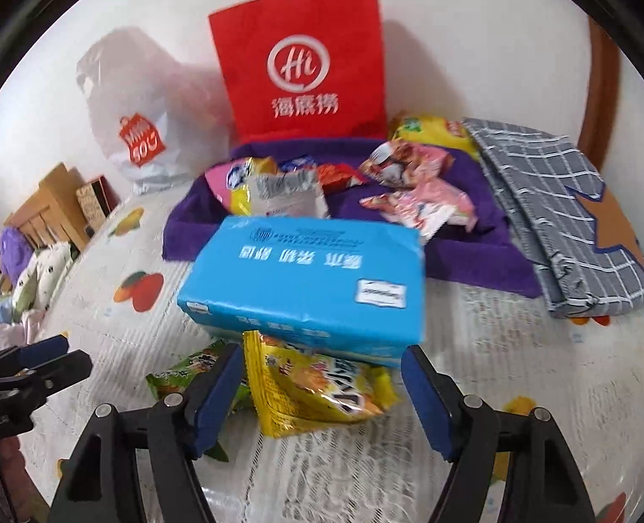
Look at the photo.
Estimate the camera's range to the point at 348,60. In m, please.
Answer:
0.260 meters.
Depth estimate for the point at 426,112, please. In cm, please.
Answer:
39.2 centimeters.
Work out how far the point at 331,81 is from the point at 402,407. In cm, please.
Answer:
36.7 centimeters.
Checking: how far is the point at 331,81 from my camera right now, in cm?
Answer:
28.8 centimeters.
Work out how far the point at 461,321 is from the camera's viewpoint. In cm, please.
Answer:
18.0 centimeters.
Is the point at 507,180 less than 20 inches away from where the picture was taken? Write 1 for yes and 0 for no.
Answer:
1
